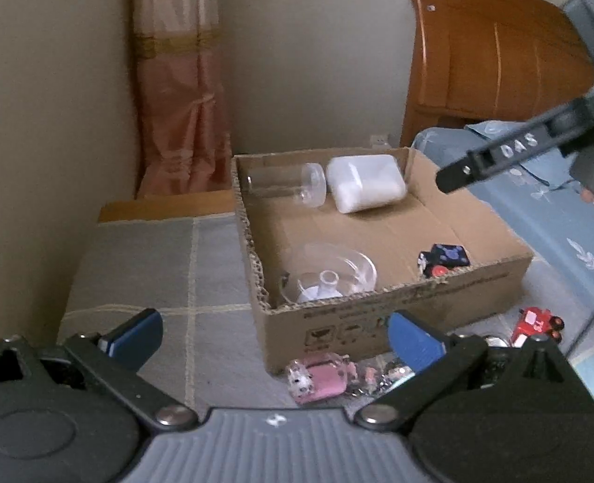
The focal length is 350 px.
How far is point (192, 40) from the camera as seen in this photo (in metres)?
0.705

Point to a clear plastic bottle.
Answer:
(285, 184)

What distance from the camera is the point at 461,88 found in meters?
1.075

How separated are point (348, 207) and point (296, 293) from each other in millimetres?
144

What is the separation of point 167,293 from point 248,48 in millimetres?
1005

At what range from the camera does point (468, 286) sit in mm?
256

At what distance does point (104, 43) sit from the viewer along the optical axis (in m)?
0.532

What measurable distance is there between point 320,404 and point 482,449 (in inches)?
8.41

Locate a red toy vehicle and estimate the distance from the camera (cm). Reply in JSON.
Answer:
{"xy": [536, 323], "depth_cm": 26.7}

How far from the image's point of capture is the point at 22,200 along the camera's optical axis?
0.290 metres

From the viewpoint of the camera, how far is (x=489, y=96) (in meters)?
1.107

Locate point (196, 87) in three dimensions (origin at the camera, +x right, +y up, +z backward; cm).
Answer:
(-25.1, 38.9, -80.1)

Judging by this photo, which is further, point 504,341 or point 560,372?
point 504,341

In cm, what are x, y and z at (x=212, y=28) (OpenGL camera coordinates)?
(-20.3, 52.9, -73.4)

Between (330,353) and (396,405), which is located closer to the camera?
(396,405)

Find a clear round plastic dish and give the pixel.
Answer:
(330, 273)

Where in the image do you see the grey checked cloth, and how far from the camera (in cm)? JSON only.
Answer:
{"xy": [168, 270], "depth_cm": 33.7}

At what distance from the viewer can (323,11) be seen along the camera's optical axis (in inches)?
39.75

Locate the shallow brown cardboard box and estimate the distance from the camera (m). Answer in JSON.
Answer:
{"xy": [374, 318], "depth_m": 0.241}

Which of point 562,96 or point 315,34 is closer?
point 315,34

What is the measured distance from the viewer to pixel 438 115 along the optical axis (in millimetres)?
1124

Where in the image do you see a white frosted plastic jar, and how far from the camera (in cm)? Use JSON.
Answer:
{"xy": [367, 182], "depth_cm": 40.7}

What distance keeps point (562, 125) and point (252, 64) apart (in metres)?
1.120
